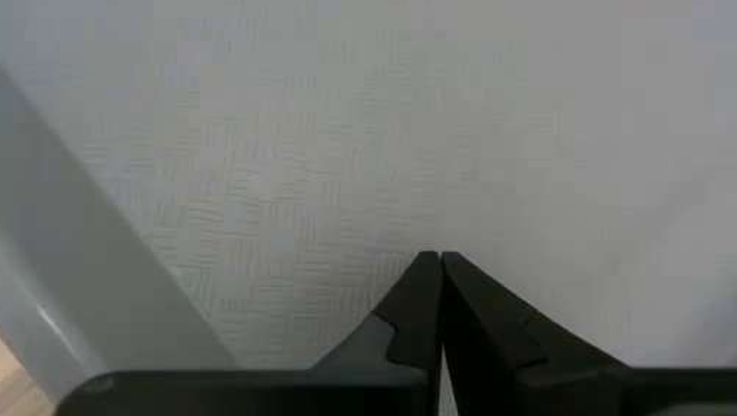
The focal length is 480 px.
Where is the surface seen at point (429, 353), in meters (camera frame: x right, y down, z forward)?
(0.008, 0.019, 0.063)

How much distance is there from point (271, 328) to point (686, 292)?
92mm

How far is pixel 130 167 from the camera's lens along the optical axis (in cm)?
9.9

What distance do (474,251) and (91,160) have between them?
81 millimetres

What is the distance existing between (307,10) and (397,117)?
0.03m

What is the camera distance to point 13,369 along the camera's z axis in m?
0.09

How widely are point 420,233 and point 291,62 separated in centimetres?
4.5

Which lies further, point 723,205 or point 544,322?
point 723,205

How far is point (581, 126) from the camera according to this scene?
10.5 centimetres

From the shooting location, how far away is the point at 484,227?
101mm

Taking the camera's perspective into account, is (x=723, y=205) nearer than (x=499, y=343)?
No

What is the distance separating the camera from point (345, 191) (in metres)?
0.10

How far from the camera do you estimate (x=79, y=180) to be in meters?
0.10

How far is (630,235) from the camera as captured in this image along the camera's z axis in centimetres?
10.4

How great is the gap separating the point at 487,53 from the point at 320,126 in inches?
1.61

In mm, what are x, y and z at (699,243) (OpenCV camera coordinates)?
(76, 8, 105)

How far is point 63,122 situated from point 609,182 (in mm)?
117

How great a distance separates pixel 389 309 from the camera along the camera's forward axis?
0.252ft

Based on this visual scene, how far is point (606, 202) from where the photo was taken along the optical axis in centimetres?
10.4

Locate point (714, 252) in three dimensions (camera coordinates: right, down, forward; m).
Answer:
(0.080, 0.010, 0.105)
